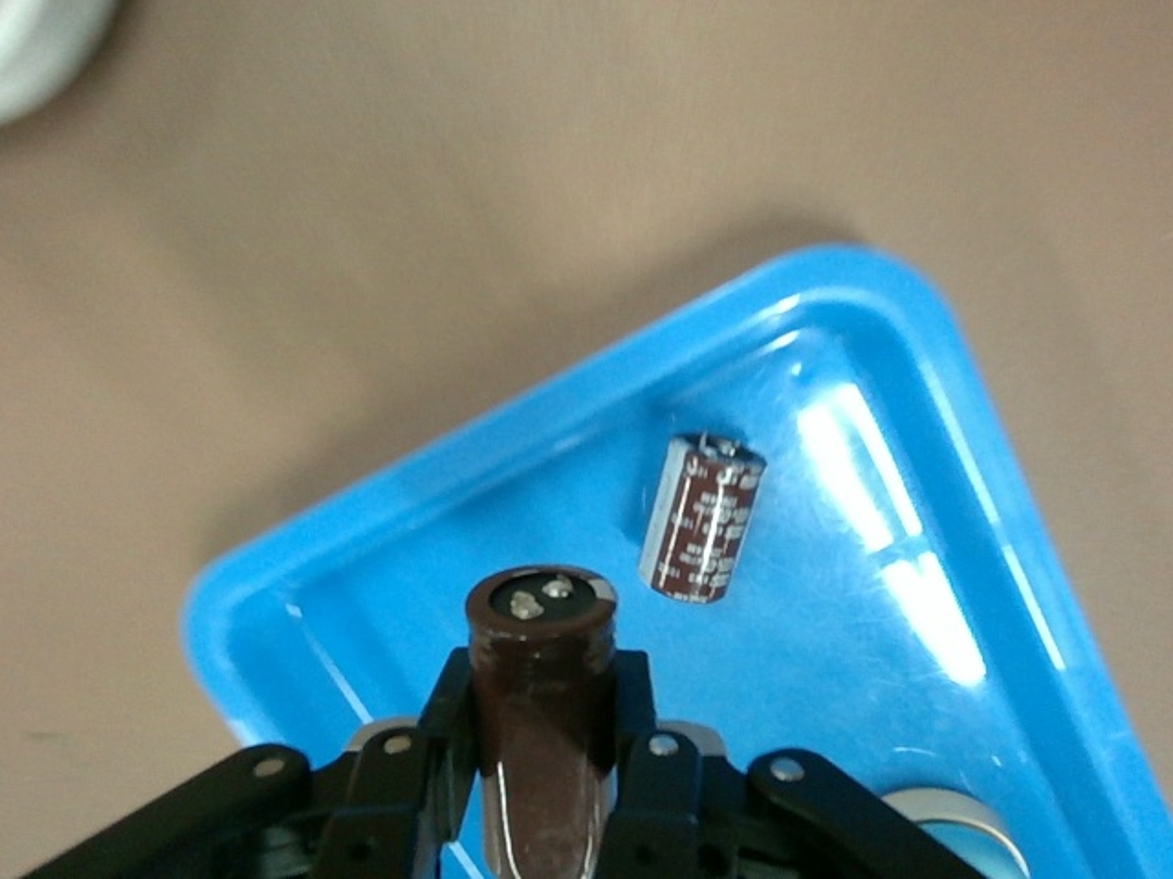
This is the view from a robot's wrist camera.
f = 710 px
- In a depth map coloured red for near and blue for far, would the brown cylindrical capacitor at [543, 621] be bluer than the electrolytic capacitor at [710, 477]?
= no
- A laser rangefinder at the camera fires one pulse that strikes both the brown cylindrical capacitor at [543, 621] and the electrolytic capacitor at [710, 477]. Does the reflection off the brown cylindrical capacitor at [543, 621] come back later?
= no
